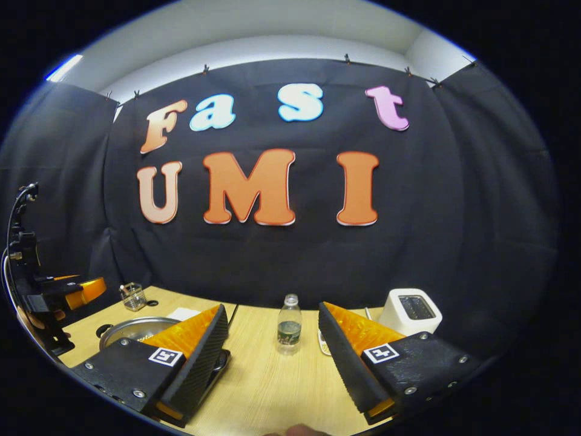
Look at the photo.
The distance from the camera to the spot at pixel x=424, y=183 is 0.653 metres.
From the look of it, the spot at pixel x=371, y=131 is 0.624 metres from the camera.
The distance between the lens and the spot at pixel x=123, y=149 is 0.634 metres.
From the lens, the spot at pixel x=244, y=85 is about 0.603 metres away.
The distance separating the spot at pixel x=424, y=183 and the spot at pixel x=244, y=85 is roughly 0.863 metres.
The segment joining the spot at pixel x=217, y=234 and the spot at pixel x=233, y=282 has a length of 0.246 metres.
